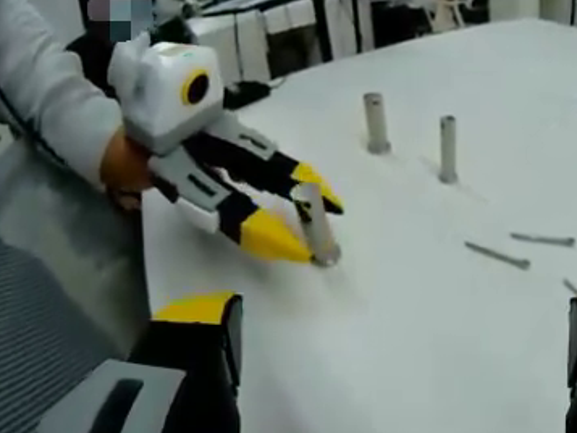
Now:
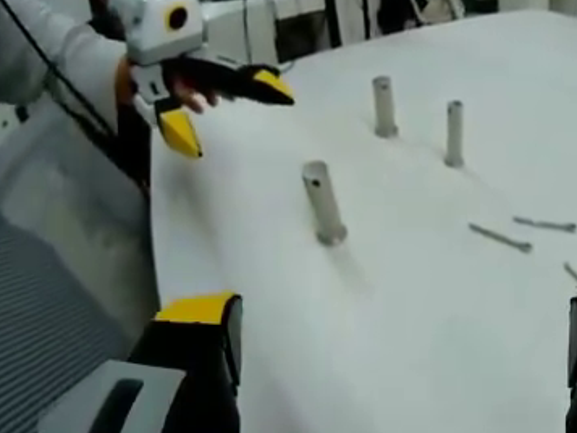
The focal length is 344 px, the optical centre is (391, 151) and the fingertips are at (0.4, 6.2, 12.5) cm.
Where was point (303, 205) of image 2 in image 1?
[295, 227]
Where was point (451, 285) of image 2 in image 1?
[448, 304]
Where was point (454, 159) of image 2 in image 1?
[448, 174]
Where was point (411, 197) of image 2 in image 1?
[405, 215]
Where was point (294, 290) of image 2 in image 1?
[289, 311]
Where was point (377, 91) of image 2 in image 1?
[368, 107]
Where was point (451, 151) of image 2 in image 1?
[445, 166]
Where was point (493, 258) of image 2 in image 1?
[489, 275]
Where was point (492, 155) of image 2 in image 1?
[485, 169]
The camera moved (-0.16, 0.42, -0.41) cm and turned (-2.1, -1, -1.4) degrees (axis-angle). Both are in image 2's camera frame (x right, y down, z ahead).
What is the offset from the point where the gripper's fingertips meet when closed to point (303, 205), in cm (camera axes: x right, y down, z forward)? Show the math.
Match in image 1: (295, 227)
Lens distortion: small
Corrected for the turn = (295, 227) rotated by (2.1, 1, 1.4) degrees = (300, 211)
Disparity in y = 211 - 205 = 6 px, too small to triangulate
Depth by eye ≈ 29.2 cm
Right of the camera ≈ -7.8 cm
Down from the camera ≈ 4.8 cm
From the fingertips = (right, down, depth) - fingertips = (-7.8, 4.8, 29.2) - (0.4, 6.2, 12.5) = (-8.2, -1.4, 16.7) cm
If I closed now, would that point be between the fingertips? no
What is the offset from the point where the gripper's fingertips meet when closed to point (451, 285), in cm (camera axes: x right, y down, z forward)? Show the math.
Match in image 1: (448, 304)
Lens distortion: too large to triangulate
Depth by eye ≈ 21.3 cm
Right of the camera ≈ 4.0 cm
Down from the camera ≈ 8.9 cm
From the fingertips = (right, down, depth) - fingertips = (4.0, 8.9, 21.3) - (0.4, 6.2, 12.5) = (3.6, 2.7, 8.8) cm
If I closed now, would that point be between the fingertips? no
